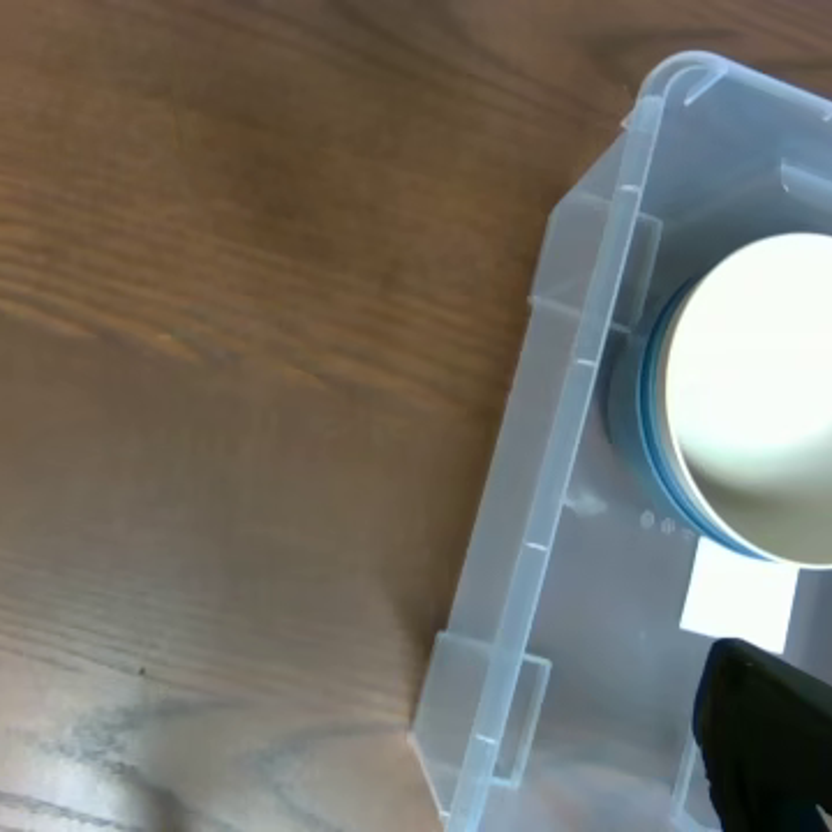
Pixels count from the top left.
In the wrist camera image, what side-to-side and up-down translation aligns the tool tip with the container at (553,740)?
Right by 0.14 meters, down by 0.30 meters.
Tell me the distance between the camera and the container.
0.45 meters.
